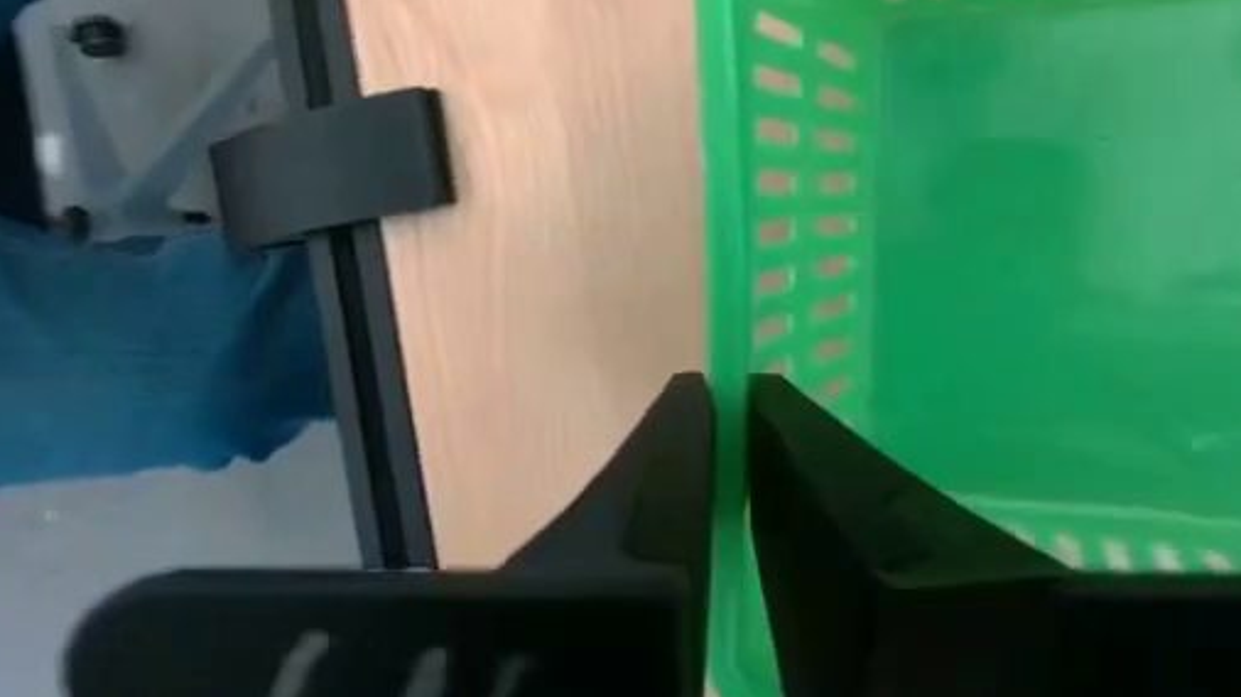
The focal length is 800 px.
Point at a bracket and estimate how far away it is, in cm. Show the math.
Position in the image: (329, 168)
Edges: (319, 109), (345, 224)
Size in pixels = √((345 - 319)² + (224 - 109)²) = 118 px
True size ≈ 2.5 cm
Distance from the camera = focal length · true size / size in pixels = 800 · 2.5 / 118 = 16.9 cm
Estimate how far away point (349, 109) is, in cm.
16.8
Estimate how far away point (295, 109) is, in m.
0.175
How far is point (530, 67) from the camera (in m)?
0.160
